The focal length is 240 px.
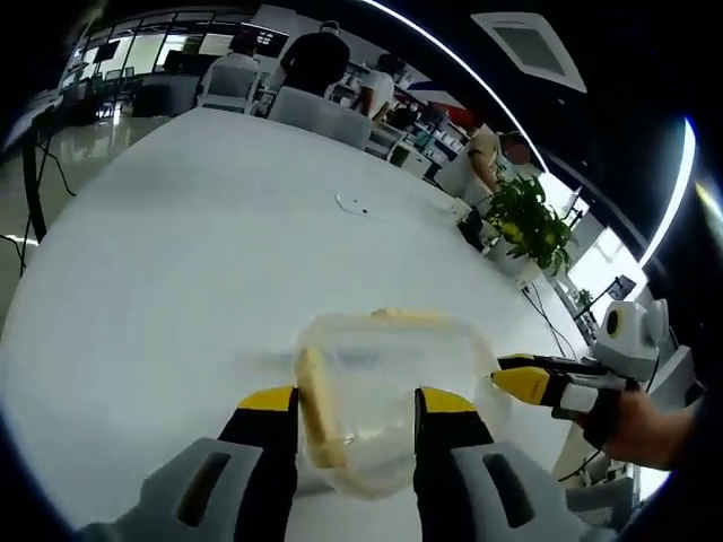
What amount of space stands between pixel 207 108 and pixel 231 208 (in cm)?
67.8

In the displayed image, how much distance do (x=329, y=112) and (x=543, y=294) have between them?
1.337 meters

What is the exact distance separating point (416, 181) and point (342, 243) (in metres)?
0.810

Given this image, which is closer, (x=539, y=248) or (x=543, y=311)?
(x=539, y=248)

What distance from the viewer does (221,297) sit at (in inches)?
7.27

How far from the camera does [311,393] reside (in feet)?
0.347

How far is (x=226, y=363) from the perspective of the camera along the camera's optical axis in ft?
0.494

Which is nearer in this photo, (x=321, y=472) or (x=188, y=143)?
(x=321, y=472)

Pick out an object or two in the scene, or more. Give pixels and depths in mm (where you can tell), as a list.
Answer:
- yellow latch [313,407]: 102 mm
- container [384,396]
- white bench [170,282]: 163 mm
- plant [529,225]: 599 mm

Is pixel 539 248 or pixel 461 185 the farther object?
pixel 461 185

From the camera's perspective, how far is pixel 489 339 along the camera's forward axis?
35.8 cm

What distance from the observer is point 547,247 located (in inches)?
23.06

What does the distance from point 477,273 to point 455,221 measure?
12.17 inches

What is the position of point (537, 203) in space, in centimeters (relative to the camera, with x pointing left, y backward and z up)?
(-57.2, -57.7, 24.1)

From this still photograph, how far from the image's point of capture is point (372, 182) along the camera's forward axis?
24.56 inches

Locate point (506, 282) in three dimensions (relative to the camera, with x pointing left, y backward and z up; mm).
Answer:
(-470, -653, -11)

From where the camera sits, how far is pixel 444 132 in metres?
3.794

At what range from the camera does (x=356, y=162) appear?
2.345 feet
